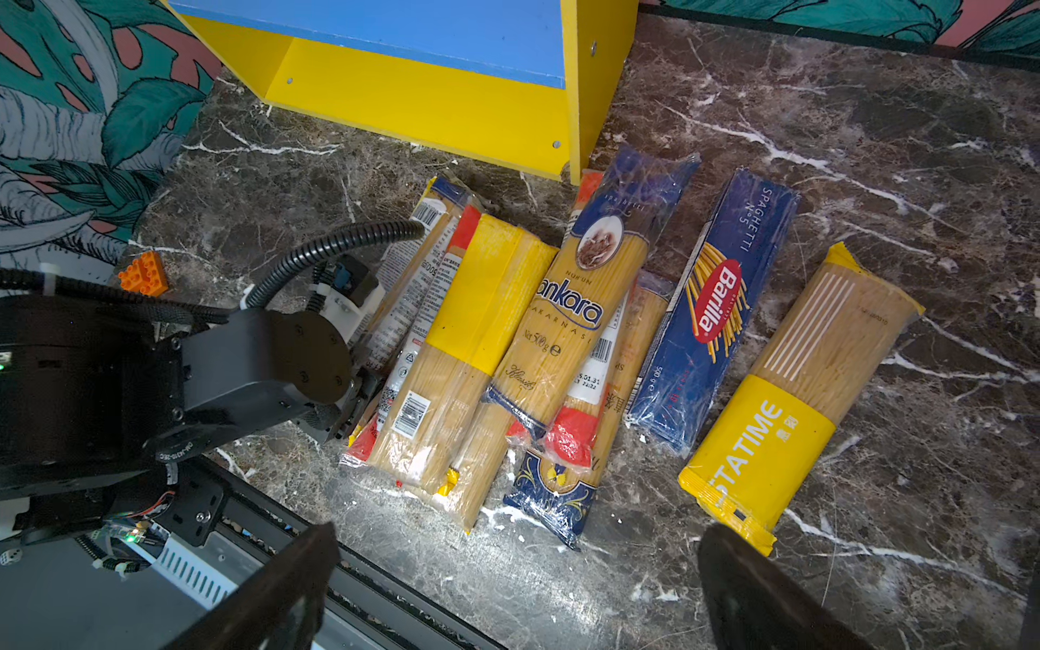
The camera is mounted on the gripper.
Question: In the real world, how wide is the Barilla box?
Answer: 0.073 m

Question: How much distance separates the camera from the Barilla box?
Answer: 0.348 m

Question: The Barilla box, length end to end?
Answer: 0.263 m

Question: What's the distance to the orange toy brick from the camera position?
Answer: 0.520 m

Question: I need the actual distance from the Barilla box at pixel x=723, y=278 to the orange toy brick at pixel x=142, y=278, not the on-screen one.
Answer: 0.753 m

